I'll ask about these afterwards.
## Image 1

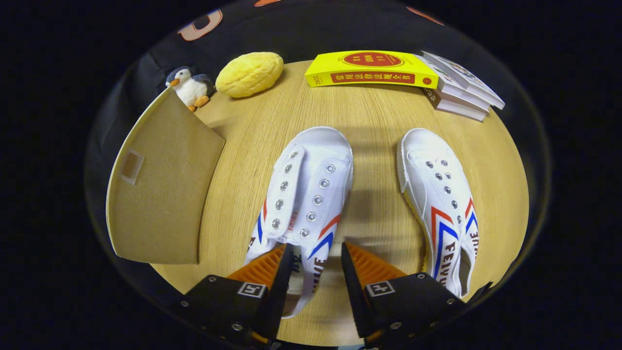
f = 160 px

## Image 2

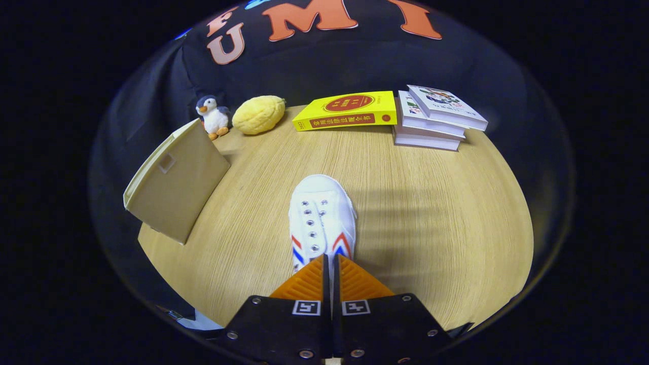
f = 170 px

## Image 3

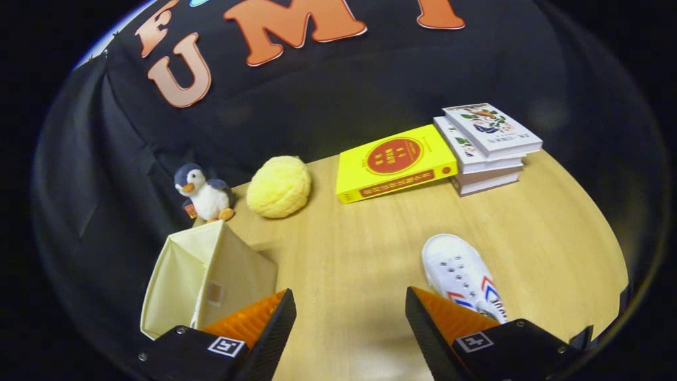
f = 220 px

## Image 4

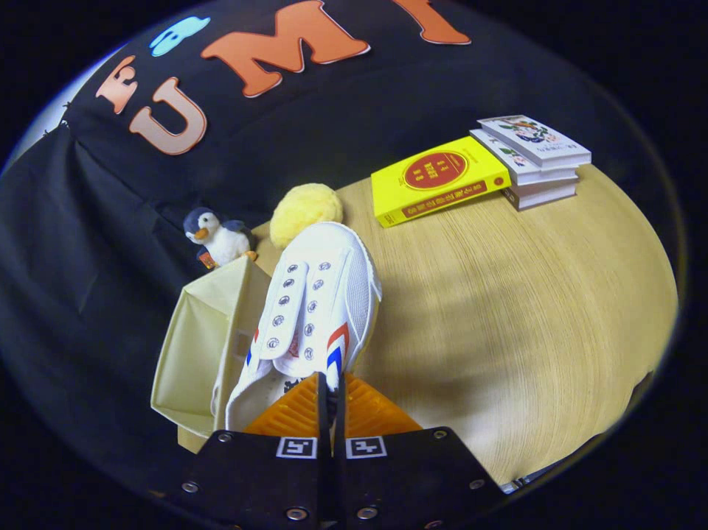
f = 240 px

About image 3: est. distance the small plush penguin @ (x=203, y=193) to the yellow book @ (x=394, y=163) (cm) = 54.3
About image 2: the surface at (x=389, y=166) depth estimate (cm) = 29.8
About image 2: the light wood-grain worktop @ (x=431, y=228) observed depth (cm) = 20.5
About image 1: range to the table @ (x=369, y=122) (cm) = 22.5
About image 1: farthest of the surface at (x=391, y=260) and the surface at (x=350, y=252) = surface at (x=391, y=260)
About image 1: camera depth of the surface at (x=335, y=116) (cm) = 24.0
